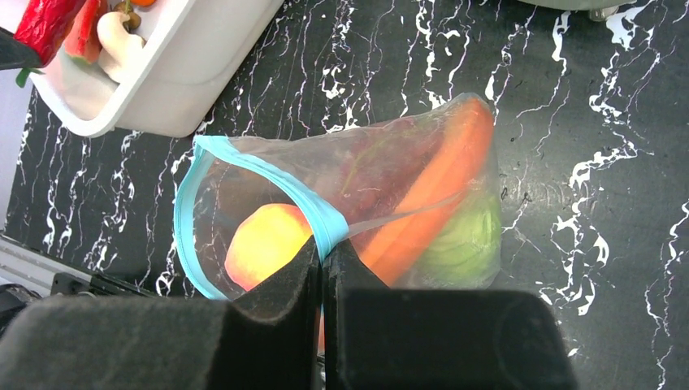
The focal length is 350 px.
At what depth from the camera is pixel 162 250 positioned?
19.83 inches

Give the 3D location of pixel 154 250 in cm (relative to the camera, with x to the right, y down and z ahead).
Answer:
(-27.6, 7.5, 50.8)

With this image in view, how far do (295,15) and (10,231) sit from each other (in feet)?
2.042

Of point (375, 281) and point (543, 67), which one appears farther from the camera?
point (543, 67)

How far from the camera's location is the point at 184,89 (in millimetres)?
418

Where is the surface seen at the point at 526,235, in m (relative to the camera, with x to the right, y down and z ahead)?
(0.185, 0.037, 0.357)

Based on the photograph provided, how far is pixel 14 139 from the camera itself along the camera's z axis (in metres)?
0.626

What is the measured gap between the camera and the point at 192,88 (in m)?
0.426

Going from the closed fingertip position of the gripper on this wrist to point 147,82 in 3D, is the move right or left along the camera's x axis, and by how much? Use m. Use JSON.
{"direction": "left", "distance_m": 0.199}

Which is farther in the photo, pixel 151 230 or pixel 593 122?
pixel 151 230

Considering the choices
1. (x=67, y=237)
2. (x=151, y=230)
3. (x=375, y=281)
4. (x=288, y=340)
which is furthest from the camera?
(x=67, y=237)

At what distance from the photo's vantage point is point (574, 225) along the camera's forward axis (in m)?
0.344

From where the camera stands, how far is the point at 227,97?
48.4 centimetres

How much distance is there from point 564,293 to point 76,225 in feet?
2.255

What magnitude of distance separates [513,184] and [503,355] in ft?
1.215

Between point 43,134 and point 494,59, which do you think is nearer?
point 494,59

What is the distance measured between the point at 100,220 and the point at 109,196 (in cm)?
4.2

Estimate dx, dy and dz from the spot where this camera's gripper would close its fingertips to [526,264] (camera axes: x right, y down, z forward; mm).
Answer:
(193, 49, 205)

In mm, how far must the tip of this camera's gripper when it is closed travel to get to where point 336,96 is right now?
317

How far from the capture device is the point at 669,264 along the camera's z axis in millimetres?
318

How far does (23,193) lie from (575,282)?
83.8 centimetres

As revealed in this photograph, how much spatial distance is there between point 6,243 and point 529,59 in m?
0.858

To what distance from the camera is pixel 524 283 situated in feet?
1.162

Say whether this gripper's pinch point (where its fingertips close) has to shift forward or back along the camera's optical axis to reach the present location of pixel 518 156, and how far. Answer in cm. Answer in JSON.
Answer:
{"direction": "forward", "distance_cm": 21.4}

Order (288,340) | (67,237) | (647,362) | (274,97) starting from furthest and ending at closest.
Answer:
(67,237)
(274,97)
(647,362)
(288,340)

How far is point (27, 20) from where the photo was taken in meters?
0.281

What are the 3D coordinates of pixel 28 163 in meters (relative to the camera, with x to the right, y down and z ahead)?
(-0.554, -0.061, 0.611)
